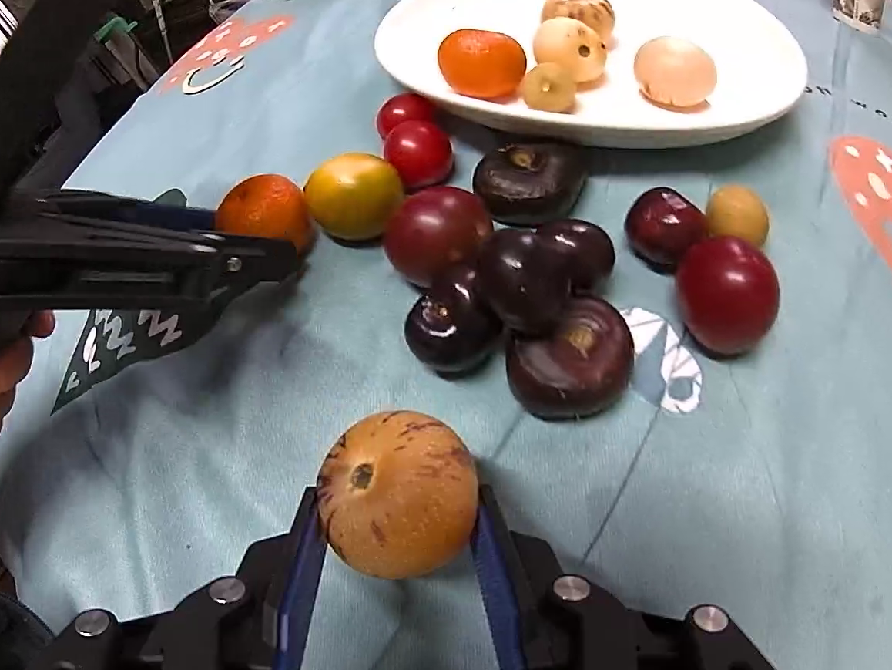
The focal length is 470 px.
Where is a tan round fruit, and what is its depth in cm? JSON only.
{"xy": [397, 483], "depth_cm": 10.2}
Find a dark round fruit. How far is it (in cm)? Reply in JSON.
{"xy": [452, 331], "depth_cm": 14.6}
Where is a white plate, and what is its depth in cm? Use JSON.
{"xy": [628, 122], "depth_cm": 14.4}
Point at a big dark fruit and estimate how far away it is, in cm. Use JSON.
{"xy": [571, 372], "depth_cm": 13.4}
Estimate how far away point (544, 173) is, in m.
0.17
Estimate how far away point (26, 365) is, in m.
0.13
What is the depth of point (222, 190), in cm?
25.0
